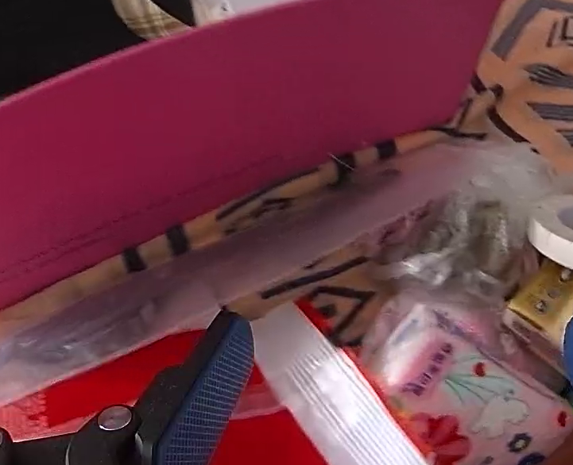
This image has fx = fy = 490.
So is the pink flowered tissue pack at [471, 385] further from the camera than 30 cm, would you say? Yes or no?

no

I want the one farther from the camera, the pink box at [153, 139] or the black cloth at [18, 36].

black cloth

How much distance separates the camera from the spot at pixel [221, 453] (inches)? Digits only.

5.3

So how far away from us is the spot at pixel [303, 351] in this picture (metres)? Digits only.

0.166

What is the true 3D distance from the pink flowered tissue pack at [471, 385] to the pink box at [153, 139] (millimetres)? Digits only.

125

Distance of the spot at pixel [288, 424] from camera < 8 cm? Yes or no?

no

